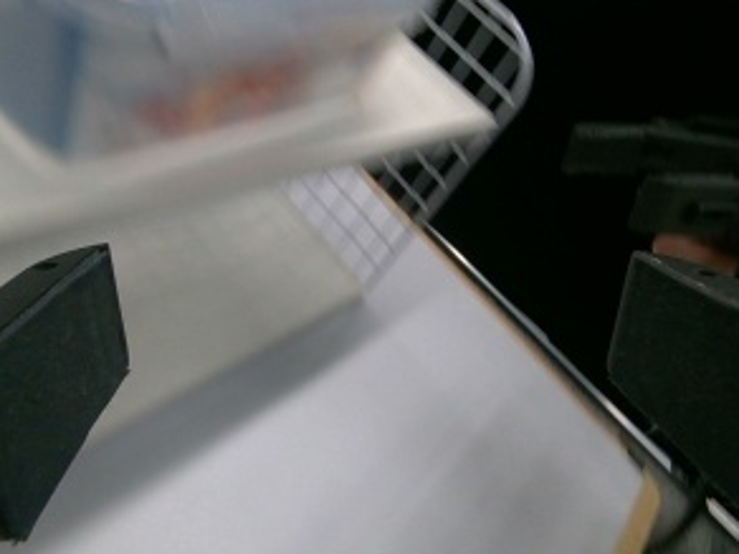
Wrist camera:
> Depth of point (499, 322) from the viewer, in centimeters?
The depth is 59cm.
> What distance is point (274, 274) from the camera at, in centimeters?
Its depth is about 46cm.
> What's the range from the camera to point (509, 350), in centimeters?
That's 57cm.
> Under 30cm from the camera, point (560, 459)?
no
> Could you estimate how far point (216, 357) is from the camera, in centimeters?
Roughly 38cm from the viewpoint.
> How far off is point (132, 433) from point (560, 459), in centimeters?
It's about 37cm.
